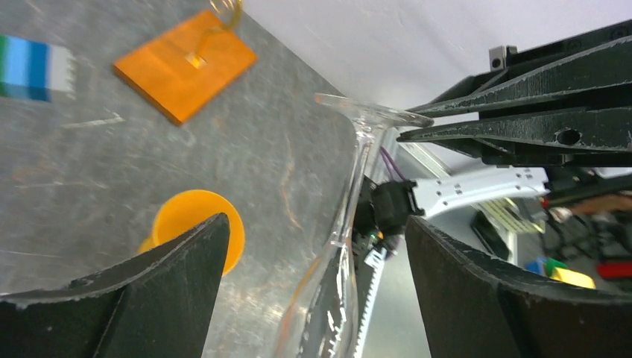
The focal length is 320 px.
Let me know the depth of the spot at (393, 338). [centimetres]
58.4 cm
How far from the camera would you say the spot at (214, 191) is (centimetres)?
49.1 cm
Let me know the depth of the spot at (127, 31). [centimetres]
49.5 cm
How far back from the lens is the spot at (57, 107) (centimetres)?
40.9 cm
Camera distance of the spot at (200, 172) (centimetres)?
48.8 cm
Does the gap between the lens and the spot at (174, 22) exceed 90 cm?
nope
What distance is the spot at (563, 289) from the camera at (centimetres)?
6.5 cm
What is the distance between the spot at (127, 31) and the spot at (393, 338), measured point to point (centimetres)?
68.1 cm
